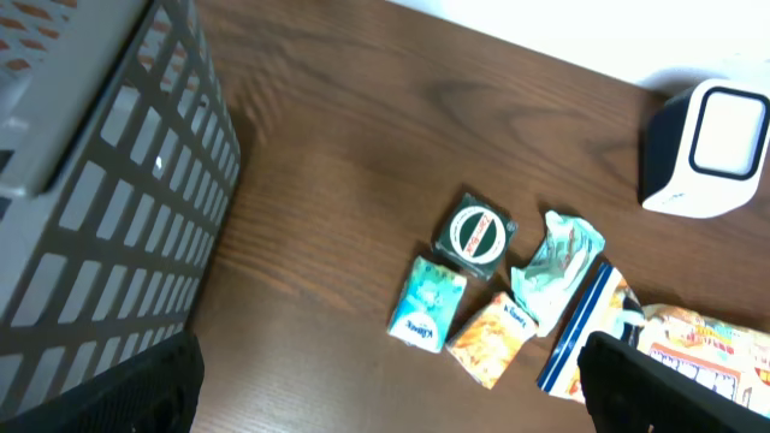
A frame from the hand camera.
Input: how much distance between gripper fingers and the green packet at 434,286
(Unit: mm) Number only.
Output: 267
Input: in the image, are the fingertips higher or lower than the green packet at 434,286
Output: Lower.
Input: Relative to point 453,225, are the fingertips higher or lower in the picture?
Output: Lower.
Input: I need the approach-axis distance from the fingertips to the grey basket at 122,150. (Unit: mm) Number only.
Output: 86
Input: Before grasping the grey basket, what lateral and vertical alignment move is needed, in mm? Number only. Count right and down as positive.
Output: (-110, -26)
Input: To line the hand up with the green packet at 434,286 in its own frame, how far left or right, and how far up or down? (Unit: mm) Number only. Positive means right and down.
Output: (43, 142)
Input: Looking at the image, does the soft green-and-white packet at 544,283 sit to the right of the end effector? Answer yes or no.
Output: Yes.
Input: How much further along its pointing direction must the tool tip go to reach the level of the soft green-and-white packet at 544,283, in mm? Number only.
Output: 225
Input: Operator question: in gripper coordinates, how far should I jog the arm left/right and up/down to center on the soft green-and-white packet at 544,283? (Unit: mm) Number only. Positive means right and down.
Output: (144, 141)
